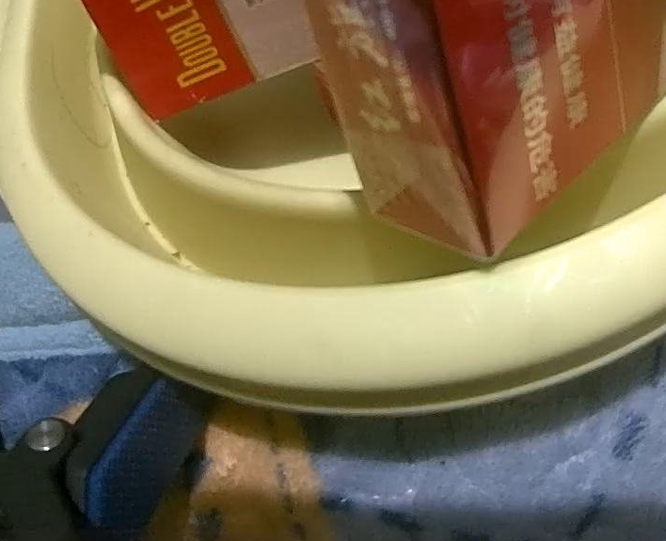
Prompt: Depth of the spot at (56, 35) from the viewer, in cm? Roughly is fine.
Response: 12

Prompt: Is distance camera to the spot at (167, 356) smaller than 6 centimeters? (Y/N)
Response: N.

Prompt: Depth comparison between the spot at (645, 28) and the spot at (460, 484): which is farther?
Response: spot at (460, 484)

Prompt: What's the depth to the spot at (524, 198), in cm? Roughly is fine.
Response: 6

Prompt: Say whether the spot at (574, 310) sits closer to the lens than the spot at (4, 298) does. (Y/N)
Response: Y.

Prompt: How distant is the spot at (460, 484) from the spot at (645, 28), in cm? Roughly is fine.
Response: 8

